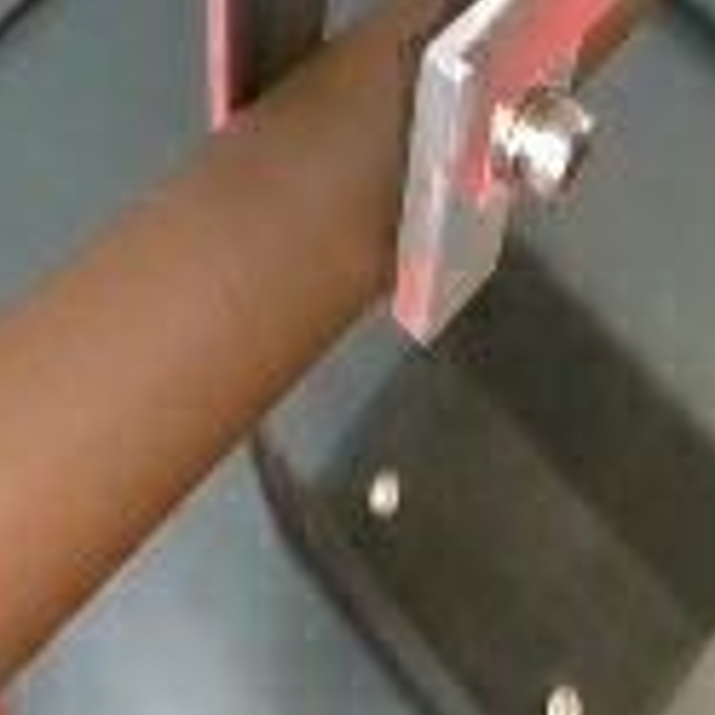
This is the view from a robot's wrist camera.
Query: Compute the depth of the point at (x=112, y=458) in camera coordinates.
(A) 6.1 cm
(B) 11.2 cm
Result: (B) 11.2 cm
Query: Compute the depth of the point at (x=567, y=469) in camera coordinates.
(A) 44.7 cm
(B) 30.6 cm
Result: (B) 30.6 cm
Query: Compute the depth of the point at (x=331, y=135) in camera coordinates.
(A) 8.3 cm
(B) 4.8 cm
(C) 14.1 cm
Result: (C) 14.1 cm
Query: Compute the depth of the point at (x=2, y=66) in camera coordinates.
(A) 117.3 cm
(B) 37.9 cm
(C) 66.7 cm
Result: (B) 37.9 cm
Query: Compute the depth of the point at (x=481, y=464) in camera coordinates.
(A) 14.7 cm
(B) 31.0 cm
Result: (B) 31.0 cm
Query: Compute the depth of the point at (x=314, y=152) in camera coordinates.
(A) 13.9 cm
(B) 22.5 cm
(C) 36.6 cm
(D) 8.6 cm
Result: (A) 13.9 cm
